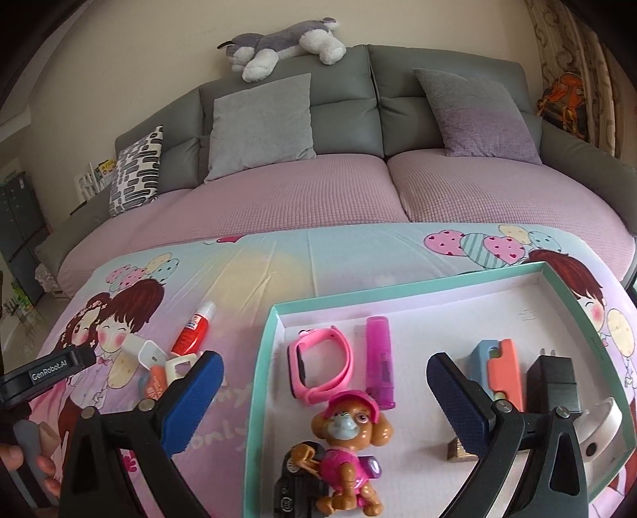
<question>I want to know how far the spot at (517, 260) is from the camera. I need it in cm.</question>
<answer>23.0 centimeters from the camera.</answer>
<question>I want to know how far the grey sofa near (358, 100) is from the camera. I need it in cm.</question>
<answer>74.6 centimeters from the camera.</answer>
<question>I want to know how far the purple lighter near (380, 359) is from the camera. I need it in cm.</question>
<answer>17.3 centimeters from the camera.</answer>
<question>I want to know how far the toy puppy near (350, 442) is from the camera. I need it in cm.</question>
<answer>11.2 centimeters from the camera.</answer>
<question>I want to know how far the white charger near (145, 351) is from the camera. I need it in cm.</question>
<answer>18.8 centimeters from the camera.</answer>
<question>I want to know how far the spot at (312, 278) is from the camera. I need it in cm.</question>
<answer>27.1 centimeters from the camera.</answer>
